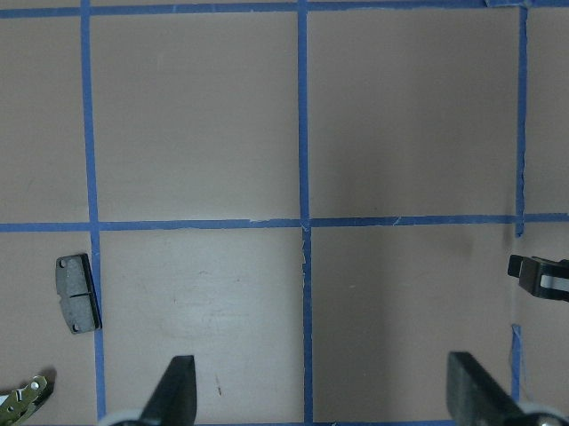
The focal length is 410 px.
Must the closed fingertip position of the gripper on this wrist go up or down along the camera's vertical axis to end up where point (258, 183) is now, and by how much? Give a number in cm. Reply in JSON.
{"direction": "up", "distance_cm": 9.3}

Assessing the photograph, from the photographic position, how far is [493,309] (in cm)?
47.4

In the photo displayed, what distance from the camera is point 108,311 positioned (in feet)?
1.56

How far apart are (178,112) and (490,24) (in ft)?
1.18

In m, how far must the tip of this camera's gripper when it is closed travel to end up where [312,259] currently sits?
0.31

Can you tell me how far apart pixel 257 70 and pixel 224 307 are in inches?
10.67

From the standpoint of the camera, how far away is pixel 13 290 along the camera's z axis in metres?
0.47

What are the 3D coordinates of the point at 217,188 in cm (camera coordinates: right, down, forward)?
(-7.9, -3.0, 46.7)

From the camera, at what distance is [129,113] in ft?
1.52

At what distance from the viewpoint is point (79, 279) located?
46.4 cm

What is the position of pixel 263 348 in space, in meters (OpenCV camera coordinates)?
(-0.027, 0.155, 0.478)

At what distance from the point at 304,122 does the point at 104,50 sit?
0.24m

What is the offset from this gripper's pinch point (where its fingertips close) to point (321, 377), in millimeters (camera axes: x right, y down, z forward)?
(28, 132, 320)

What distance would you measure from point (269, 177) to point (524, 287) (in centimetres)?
27.1

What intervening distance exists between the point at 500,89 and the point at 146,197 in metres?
0.42

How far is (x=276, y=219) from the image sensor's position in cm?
46.9

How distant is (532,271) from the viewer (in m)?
0.34

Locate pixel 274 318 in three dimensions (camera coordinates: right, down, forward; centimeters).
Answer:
(-1.4, 12.0, 47.6)

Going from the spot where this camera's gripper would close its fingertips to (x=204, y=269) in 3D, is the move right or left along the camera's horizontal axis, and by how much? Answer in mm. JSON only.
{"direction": "left", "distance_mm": 106}

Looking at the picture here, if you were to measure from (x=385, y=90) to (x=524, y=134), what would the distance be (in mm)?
164

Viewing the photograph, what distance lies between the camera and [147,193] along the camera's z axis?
1.534 ft

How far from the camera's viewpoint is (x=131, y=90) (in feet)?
1.51
